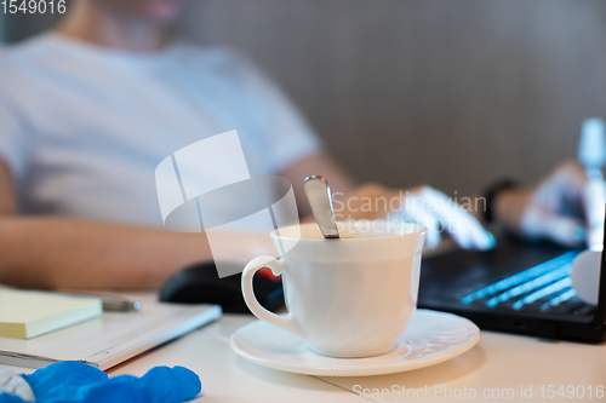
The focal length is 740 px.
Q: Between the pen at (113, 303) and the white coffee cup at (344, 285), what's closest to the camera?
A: the white coffee cup
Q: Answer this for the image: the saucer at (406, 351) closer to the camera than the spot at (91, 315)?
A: yes
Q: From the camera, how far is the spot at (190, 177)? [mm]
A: 610 millimeters
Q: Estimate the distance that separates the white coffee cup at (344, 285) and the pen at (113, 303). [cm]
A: 24 centimeters
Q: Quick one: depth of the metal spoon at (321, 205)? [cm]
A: 46 centimeters
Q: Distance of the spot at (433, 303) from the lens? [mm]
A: 597 millimeters
